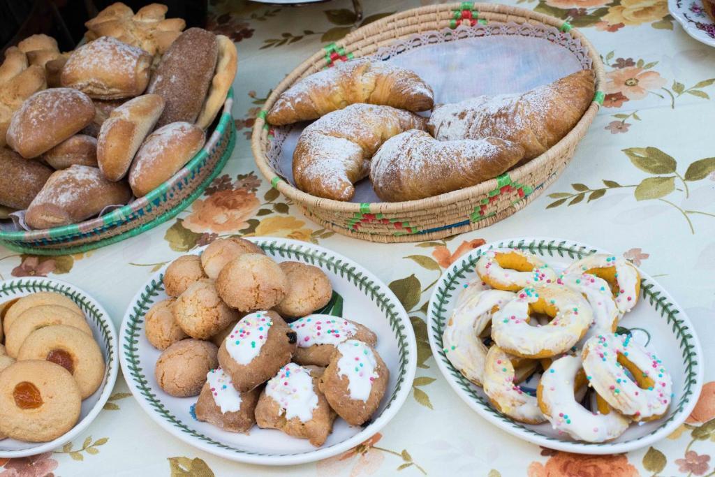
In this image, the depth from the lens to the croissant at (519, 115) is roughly 1017 millimeters.
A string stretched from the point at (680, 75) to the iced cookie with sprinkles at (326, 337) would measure 577 millimeters.
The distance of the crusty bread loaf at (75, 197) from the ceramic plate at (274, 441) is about 389 millimeters.
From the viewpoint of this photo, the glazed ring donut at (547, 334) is 802 millimeters away.
